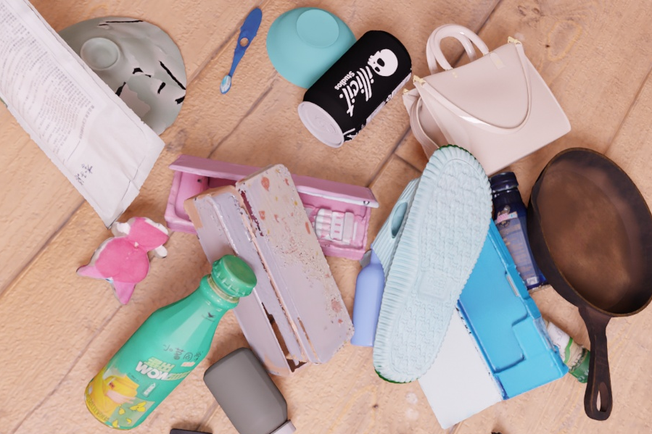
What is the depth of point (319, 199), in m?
0.711
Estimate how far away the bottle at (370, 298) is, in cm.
78.5
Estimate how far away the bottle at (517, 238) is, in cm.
86.1
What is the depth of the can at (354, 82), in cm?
83.6
